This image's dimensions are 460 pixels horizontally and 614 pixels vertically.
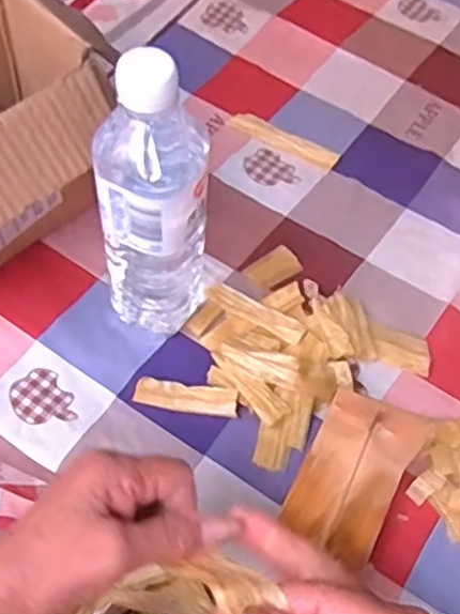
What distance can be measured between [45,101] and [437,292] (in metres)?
0.326

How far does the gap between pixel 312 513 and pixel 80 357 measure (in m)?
0.205

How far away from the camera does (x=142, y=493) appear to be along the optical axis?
330 mm

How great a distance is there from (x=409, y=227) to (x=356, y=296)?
92 millimetres

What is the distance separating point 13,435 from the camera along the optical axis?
1.544 ft

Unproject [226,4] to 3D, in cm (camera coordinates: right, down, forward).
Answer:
(-0.5, -30.6, 78.0)

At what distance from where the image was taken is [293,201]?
62.7 centimetres

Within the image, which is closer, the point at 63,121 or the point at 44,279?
the point at 63,121

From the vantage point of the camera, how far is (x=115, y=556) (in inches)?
11.79

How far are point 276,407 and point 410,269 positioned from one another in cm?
18.3

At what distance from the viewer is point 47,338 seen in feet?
1.717

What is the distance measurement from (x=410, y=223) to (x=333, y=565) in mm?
371

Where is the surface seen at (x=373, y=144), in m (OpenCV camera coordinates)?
(0.130, -0.143, 0.674)

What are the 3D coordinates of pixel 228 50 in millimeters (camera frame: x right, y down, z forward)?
(-3, -248, 740)

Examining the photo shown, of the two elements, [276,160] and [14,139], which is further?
[276,160]

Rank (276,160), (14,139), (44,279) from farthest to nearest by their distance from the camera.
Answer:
(276,160)
(44,279)
(14,139)

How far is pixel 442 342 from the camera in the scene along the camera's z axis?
1.794 feet

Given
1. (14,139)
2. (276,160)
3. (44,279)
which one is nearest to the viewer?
(14,139)

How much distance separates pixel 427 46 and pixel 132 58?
484mm

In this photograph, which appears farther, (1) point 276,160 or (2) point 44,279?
(1) point 276,160

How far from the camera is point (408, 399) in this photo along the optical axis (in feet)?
1.692

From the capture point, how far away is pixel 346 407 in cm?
44.0

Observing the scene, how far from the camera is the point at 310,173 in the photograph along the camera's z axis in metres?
0.645
